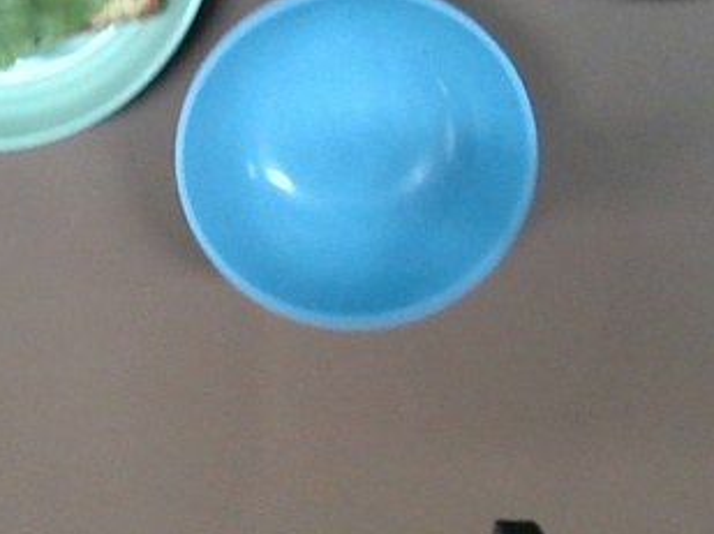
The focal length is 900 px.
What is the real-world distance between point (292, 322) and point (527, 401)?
12.3 cm

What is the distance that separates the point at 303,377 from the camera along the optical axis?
1.432ft

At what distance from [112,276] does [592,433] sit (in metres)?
0.25

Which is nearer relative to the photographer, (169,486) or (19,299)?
(19,299)

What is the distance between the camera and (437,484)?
1.528 feet

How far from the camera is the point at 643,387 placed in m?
0.45

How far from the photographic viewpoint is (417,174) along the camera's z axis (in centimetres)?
38.2

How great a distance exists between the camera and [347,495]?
0.47 meters

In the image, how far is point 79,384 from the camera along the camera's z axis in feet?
1.41

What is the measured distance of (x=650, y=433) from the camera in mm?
461

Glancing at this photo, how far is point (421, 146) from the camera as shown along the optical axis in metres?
0.38

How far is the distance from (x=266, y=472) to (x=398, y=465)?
67 mm

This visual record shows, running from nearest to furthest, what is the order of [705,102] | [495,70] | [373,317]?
[495,70]
[373,317]
[705,102]

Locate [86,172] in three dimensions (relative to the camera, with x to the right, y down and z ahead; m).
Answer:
(-0.120, -0.042, 0.386)

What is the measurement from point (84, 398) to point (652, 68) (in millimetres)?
301

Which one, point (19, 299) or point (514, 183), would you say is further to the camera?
point (19, 299)

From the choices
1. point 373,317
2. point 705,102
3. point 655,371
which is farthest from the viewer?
point 655,371

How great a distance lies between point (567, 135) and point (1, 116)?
241 millimetres

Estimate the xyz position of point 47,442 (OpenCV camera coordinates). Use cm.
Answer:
(-15.5, 8.8, 44.1)

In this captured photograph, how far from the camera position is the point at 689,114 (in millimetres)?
394

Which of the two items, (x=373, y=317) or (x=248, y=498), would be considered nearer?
(x=373, y=317)

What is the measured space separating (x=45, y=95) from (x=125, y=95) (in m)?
0.04

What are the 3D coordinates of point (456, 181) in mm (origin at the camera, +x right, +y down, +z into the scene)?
(41, -36, 375)
